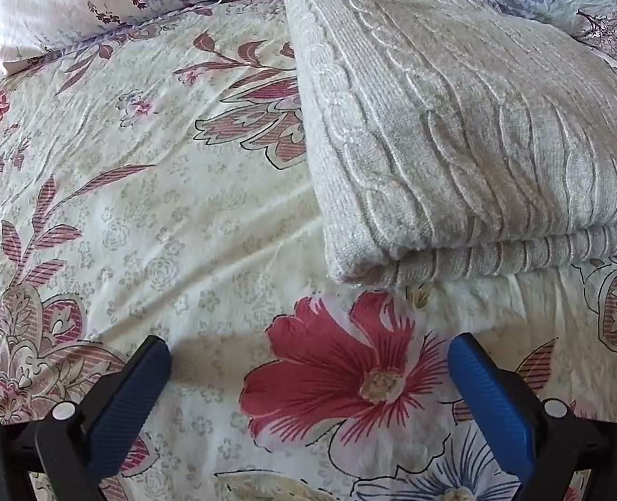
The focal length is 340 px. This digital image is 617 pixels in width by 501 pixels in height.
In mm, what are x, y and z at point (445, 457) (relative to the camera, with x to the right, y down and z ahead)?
(44, 66, 86)

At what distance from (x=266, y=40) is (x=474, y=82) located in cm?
15.6

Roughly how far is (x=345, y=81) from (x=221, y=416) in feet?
0.386

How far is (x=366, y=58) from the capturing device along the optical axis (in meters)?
0.105

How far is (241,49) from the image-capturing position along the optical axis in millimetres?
190

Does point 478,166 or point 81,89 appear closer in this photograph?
point 478,166

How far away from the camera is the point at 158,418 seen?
0.307 ft

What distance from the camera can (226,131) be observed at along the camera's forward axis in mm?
151

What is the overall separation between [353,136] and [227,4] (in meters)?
0.232

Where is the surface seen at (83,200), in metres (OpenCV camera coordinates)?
(-0.110, -0.024, 0.137)

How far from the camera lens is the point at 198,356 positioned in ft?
0.334

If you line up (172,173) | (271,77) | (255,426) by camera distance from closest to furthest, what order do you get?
(255,426) → (172,173) → (271,77)

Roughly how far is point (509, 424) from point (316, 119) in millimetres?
110

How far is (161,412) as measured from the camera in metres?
0.095

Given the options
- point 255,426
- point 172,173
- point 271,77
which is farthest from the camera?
point 271,77

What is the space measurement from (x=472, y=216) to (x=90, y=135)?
20.0cm

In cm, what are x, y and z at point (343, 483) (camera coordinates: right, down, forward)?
(1.1, 7.0, 8.3)

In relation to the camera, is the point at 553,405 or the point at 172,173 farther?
the point at 172,173

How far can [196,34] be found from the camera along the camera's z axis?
20.6 centimetres

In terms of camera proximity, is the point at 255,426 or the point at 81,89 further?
the point at 81,89

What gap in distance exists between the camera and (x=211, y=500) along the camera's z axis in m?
0.080

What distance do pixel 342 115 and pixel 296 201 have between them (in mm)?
39

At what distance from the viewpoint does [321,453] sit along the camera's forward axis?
3.45 inches
